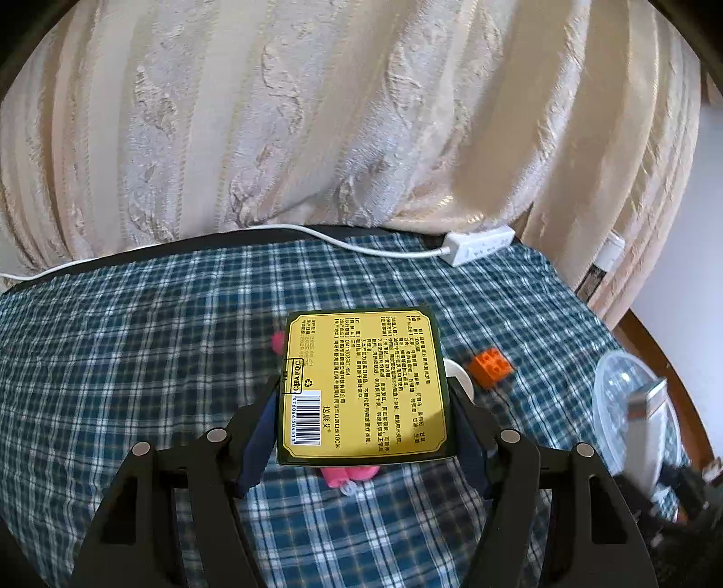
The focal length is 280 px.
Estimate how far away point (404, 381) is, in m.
0.101
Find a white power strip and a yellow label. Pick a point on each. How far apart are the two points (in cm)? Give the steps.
White power strip: at (468, 248), depth ~ 39.3 cm
Yellow label: at (362, 391), depth ~ 9.9 cm
Difference across the image ~ 19.9 cm
Depth difference = 39.3 - 9.9 = 29.4 cm
Total distance = sqrt(difference across the image**2 + depth difference**2) = sqrt(19.9**2 + 29.4**2) = 35.5 cm
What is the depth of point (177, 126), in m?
0.240
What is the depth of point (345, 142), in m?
0.284
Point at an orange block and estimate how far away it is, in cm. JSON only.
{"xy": [488, 368], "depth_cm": 24.6}
